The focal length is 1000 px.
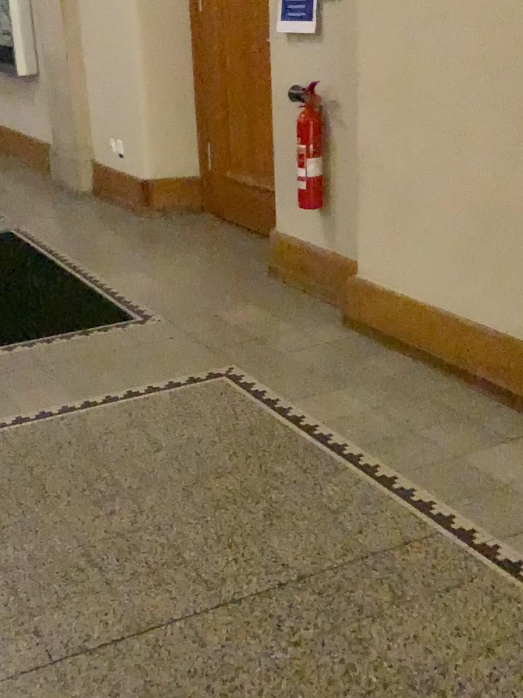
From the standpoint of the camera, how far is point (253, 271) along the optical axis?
4.79 m

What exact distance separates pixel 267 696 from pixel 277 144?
9.97 feet

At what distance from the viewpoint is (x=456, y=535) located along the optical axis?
2502 mm

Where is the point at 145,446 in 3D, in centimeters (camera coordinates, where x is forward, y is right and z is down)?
(304, -35, 30)

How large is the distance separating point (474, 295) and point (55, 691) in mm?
1952

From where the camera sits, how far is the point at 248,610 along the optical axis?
2240 mm

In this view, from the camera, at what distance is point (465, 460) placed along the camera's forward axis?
9.48 ft

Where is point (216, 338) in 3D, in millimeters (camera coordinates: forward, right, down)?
(3965, -181, -44)

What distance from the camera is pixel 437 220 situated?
3.43 metres

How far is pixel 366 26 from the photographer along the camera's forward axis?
3542 millimetres

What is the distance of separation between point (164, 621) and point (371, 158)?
207 centimetres

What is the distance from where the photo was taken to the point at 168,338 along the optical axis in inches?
156

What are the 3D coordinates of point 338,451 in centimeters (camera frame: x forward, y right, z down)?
(298, 23, 30)

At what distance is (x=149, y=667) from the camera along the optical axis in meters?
2.06

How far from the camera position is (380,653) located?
2.08 meters
